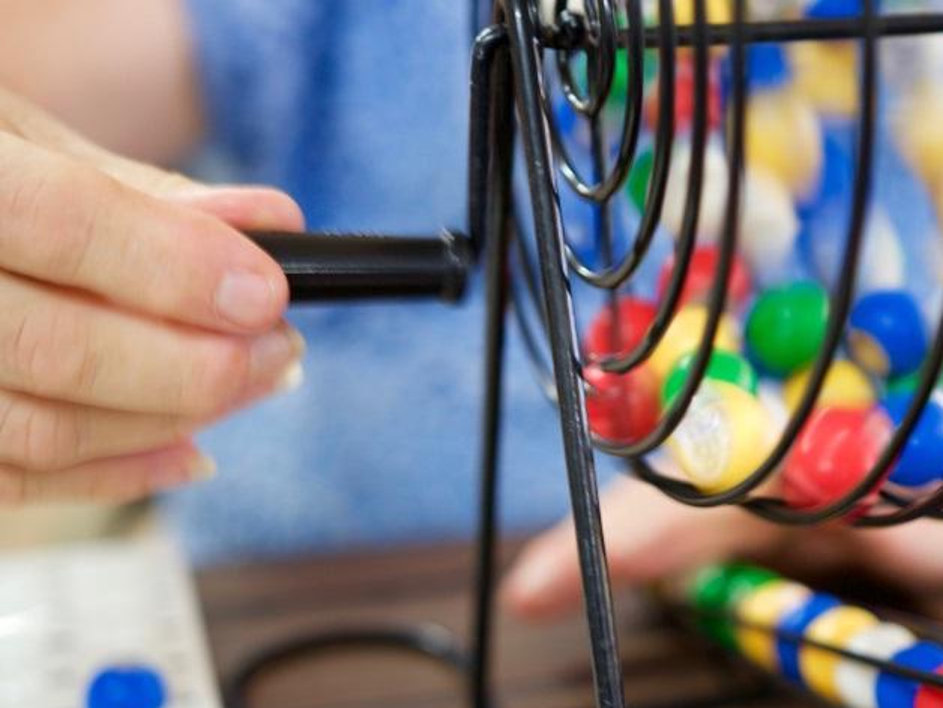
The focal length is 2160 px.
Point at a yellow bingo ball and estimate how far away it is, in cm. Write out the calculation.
Location: (721, 436)
Opposite edges: (694, 484), (747, 391)
Size in the image = √((747 - 694)² + (484 - 391)²) = 107 px
Physical size ≈ 2.0 cm
Depth = focal length × physical size / size in the image = 2160 × 2.0 / 107 = 40.4 cm
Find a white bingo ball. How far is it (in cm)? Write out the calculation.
Location: (766, 226)
Opposite edges: (762, 170), (769, 283)
Size in the image = √((769 - 762)² + (283 - 170)²) = 113 px
Physical size ≈ 2.6 cm
Depth = focal length × physical size / size in the image = 2160 × 2.6 / 113 = 49.7 cm
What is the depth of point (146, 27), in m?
0.654
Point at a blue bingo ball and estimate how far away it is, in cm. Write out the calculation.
Location: (922, 442)
Opposite edges: (913, 391), (927, 483)
Size in the image = √((927 - 913)² + (483 - 391)²) = 93 px
Physical size ≈ 1.8 cm
Depth = focal length × physical size / size in the image = 2160 × 1.8 / 93 = 41.8 cm
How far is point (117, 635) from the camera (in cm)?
47.4
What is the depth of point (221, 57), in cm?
66.4
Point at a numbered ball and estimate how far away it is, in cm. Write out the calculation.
Location: (832, 456)
Opposite edges: (786, 499), (880, 411)
Size in the image = √((880 - 786)² + (499 - 411)²) = 129 px
Physical size ≈ 2.4 cm
Depth = focal length × physical size / size in the image = 2160 × 2.4 / 129 = 40.2 cm
